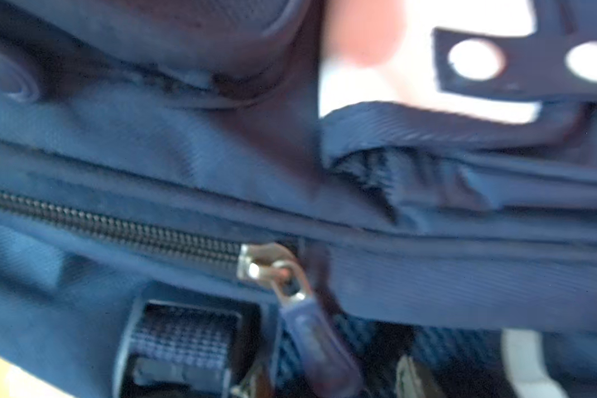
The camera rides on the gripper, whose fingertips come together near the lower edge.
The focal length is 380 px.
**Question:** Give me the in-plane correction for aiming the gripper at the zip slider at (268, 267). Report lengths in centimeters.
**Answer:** left: 1.5, up: 2.6

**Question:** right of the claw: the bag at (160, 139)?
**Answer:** No

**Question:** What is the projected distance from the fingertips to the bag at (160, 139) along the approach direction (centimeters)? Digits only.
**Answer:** 2.0

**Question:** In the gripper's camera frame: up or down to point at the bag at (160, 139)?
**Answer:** up

